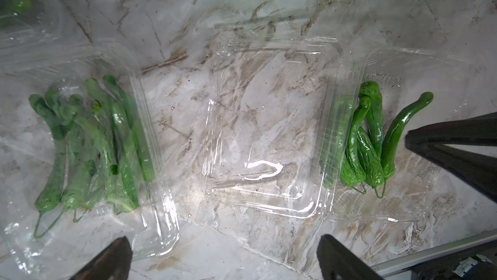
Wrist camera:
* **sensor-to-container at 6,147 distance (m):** 0.196
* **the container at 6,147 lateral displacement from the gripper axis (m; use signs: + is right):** -0.226
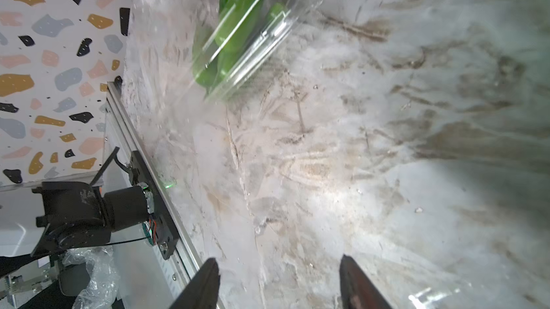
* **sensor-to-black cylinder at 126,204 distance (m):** 0.364
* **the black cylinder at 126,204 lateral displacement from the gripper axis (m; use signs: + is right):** -0.253
